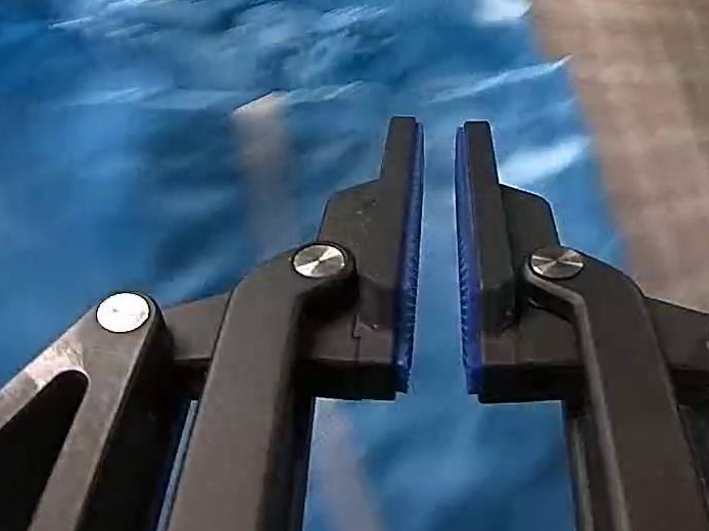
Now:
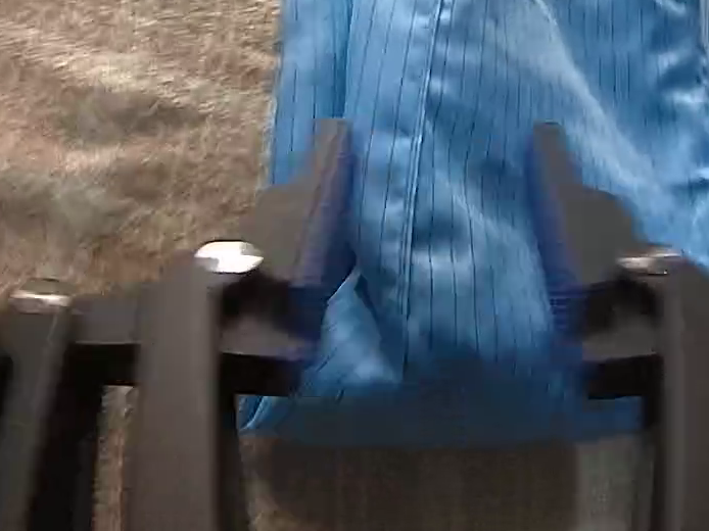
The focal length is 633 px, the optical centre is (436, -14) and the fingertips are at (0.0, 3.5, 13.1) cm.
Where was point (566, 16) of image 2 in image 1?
[51, 242]
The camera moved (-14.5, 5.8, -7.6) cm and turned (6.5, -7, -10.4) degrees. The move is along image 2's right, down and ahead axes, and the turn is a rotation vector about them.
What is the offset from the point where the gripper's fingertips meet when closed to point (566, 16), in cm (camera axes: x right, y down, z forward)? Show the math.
In image 1: (51, 242)
Lens distortion: too large to triangulate
Estimated depth ≈ 21.1 cm
Right of the camera = (x − centre x) × depth / focal length = (566 − 436) × 21.1 / 633 = 4.3 cm
Down from the camera = (y − centre y) × depth / focal length = (16 − (-14)) × 21.1 / 633 = 1.0 cm
From the fingertips = (right, down, depth) − fingertips = (4.3, 1.0, 21.1) − (0.0, 3.5, 13.1) = (4.3, -2.5, 8.0) cm
If I closed now, would that point be between the fingertips? no
